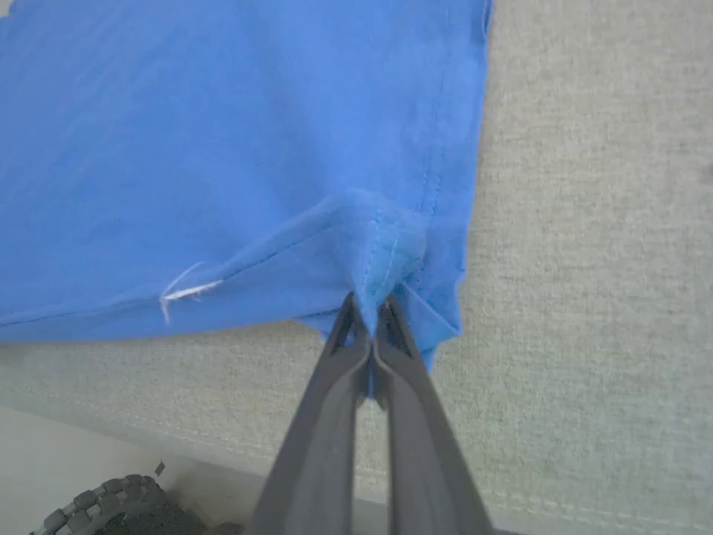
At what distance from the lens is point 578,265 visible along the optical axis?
132 mm

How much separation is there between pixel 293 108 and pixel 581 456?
0.187 metres

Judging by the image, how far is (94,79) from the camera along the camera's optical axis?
24.2cm

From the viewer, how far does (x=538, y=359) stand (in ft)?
0.435

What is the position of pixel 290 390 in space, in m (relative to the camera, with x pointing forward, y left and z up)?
(0.166, 0.030, -0.056)

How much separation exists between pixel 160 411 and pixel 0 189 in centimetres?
21.7

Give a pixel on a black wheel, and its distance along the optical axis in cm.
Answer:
[112,505], 42.7 cm

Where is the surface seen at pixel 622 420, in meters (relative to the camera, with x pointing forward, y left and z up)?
(0.122, -0.090, -0.052)

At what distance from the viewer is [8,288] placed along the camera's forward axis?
0.760ft

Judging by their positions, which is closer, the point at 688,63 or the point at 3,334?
the point at 688,63

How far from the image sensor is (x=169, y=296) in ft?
0.573

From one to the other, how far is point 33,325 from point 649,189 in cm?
30.9

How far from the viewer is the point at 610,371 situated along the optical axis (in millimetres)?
125

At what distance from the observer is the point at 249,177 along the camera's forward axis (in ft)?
0.602

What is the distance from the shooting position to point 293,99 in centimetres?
17.8

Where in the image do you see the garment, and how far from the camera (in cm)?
[178, 149], 20.4 cm

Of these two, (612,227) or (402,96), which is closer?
(612,227)

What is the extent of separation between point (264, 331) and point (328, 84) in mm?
120
